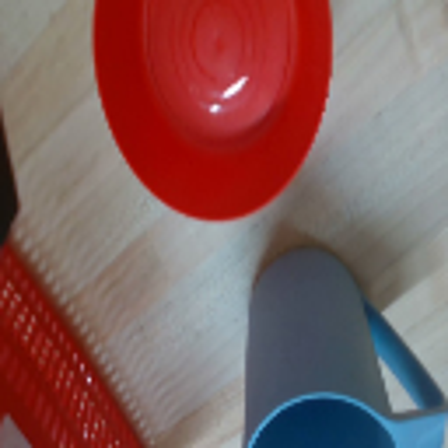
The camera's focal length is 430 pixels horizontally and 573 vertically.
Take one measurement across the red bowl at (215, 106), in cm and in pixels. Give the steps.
Physical size ≈ 11.3 cm
Opposite edges: (106, 110), (323, 110)
Size in pixels = 323 - 106 = 217 px
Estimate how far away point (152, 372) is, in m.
0.32
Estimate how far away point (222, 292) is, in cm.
28.9
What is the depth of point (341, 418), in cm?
25.1
